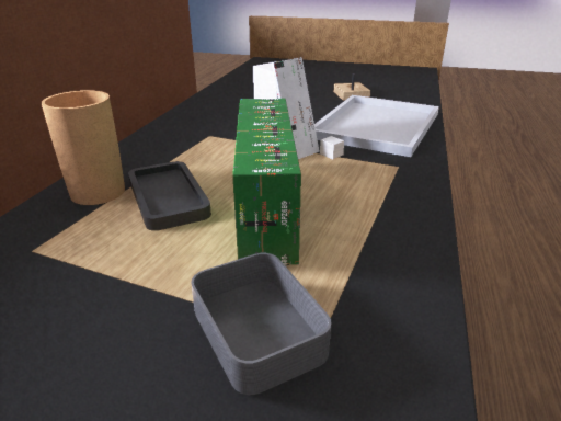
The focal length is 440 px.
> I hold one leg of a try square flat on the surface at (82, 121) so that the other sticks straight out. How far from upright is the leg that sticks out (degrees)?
about 90 deg
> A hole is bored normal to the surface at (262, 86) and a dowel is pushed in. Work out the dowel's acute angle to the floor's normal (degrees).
about 90 deg
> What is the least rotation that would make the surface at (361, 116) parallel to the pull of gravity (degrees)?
about 90 deg
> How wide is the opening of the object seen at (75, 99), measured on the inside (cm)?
about 6.7 cm
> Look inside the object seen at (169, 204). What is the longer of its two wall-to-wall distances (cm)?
about 13.0 cm
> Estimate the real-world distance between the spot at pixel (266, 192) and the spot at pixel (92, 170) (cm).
about 25.0 cm
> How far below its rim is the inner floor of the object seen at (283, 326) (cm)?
about 3.1 cm
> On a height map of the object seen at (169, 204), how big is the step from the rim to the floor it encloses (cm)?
about 0.9 cm
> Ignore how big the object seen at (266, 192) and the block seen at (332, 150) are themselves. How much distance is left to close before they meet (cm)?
about 7.3 cm
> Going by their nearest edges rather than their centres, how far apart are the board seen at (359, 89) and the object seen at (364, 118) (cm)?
about 1.9 cm
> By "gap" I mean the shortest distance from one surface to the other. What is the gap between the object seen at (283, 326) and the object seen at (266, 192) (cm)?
about 2.3 cm
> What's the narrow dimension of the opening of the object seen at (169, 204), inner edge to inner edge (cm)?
about 6.3 cm
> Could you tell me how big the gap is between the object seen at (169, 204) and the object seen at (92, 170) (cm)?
about 0.7 cm
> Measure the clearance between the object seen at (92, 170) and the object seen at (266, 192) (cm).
about 15.3 cm
